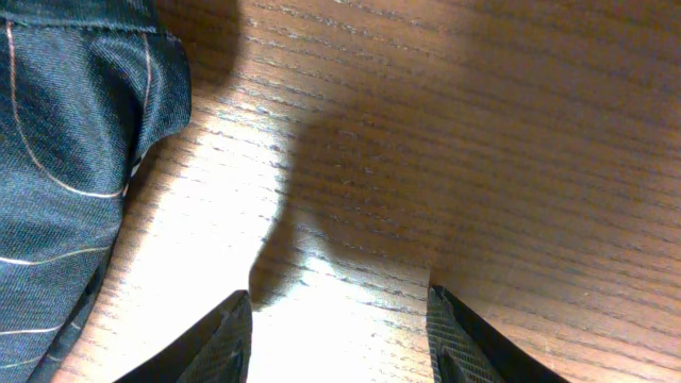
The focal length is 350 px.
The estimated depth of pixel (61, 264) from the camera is 3.3 in.
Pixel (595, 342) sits 3.7 in from the camera.
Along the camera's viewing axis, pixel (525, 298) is 3.6 in out.
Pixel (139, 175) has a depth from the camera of 3.6 in.
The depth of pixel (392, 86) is 3.1 in.
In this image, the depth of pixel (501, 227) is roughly 3.4 in.
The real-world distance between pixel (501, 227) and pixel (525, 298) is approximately 0.9 in.
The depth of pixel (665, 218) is 3.3 in.
